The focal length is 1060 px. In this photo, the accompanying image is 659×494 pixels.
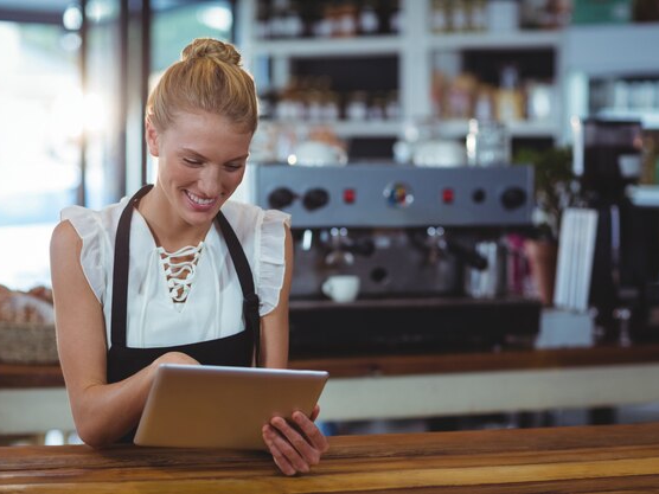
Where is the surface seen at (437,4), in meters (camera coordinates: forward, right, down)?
(5.70, 0.58, -1.30)

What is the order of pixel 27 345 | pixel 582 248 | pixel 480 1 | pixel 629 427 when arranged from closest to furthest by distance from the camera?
pixel 629 427 < pixel 27 345 < pixel 582 248 < pixel 480 1

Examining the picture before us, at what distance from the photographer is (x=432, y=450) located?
159 cm

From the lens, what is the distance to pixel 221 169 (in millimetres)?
1617

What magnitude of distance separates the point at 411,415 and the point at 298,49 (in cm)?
352

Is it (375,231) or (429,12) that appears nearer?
(375,231)

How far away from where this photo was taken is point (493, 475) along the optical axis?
1464mm

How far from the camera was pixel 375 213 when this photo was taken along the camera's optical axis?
2.73 metres

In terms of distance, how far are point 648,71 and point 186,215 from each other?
419cm

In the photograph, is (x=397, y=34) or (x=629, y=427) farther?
(x=397, y=34)

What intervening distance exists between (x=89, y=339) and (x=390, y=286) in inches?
50.7

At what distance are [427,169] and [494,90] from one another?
3.06m

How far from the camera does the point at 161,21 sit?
6863 millimetres

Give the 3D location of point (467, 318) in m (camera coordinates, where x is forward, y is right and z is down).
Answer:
(2.75, 0.36, 0.18)

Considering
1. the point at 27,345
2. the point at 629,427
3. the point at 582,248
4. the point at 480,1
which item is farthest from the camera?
the point at 480,1

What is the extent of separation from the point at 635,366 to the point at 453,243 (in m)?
0.59

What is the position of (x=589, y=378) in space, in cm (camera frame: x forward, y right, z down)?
(280, 68, 35)

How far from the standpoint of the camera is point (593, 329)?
2977 mm

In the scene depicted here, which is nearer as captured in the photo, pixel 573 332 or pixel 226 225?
pixel 226 225

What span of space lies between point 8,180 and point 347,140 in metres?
3.57

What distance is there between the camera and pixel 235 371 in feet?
4.33

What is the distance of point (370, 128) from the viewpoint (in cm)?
584

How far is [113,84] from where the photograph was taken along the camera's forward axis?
549 centimetres
